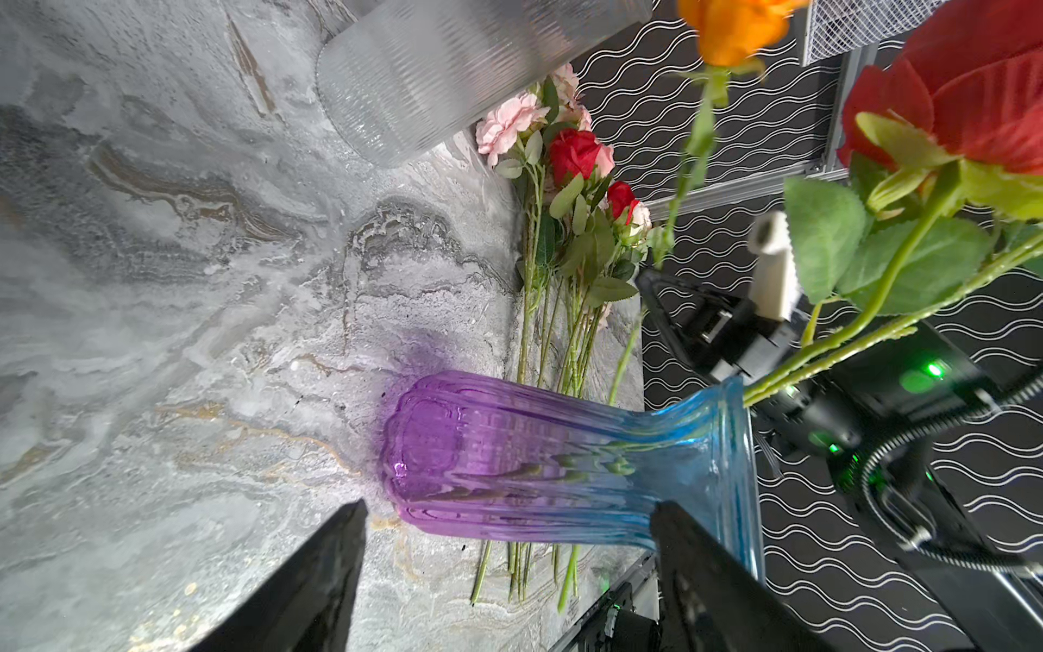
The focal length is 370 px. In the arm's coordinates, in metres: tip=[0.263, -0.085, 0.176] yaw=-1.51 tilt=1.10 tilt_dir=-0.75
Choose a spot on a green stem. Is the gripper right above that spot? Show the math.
Green stem: pixel (885, 281)
Spot straight below the gripper: (238, 452)
Error right in the image ≈ 0.120 m
Error up in the image ≈ 0.068 m
Image right, in the arm's axes = (cos(yaw), sin(yaw)) = (cos(-1.51), sin(-1.51)) = (0.061, -0.998)
Image up, in the arm's axes = (-sin(yaw), cos(yaw)) = (0.998, 0.061)
Move = error right × image right + error up × image up = 0.120 × (0.061, -0.998) + 0.068 × (0.998, 0.061) = (0.075, -0.116) m
Goal = tip + move = (0.263, -0.085) + (0.075, -0.116) = (0.338, -0.201) m
Distance to move = √(0.075² + (-0.116)²) = 0.138 m
Lined up (within 0.02 m)? 0.138 ≥ 0.02, so no
